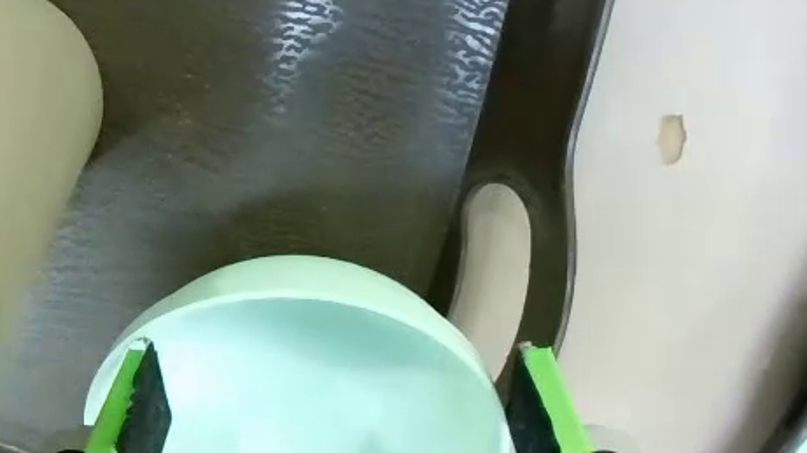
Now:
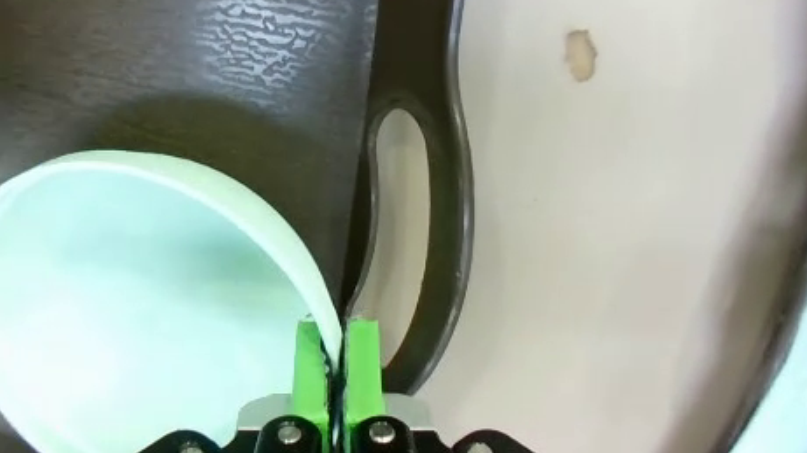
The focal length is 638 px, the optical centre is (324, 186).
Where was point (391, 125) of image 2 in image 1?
[488, 193]
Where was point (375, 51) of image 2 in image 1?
[481, 121]
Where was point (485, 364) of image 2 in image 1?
hidden
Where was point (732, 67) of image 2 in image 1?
[803, 158]
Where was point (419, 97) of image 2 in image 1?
[529, 181]
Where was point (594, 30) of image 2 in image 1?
[686, 117]
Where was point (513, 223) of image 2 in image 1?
[584, 291]
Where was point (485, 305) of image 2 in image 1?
hidden
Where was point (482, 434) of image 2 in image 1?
on the gripper
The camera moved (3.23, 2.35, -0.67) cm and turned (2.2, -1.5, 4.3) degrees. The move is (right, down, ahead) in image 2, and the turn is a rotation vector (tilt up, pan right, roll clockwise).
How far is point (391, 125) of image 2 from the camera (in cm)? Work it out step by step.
In image 1: (488, 193)
Lens distortion: small
Corrected for the turn = (488, 193) rotated by (-2.2, 1.5, -4.3) degrees = (507, 205)
Parallax in x = 507 - 391 = 116 px
Pixels from centre = 507 - 324 = 183 px
Depth = (focal length * move right - pixels from centre * move ahead) / parallax = (638 * 3.23 - 183 * (-0.67)) / 116 = (2060.74 - (-122.61)) / 116 = 2183.35 / 116 = 18.8 cm
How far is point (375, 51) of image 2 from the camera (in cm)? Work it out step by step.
In image 1: (481, 121)
Lens distortion: small
Corrected for the turn = (481, 121) rotated by (-2.2, 1.5, -4.3) degrees = (494, 133)
Parallax in x = 494 - 375 = 119 px
Pixels from centre = 494 - 324 = 170 px
Depth = (focal length * move right - pixels from centre * move ahead) / parallax = (638 * 3.23 - 170 * (-0.67)) / 119 = (2060.74 - (-113.9)) / 119 = 2174.64 / 119 = 18.3 cm
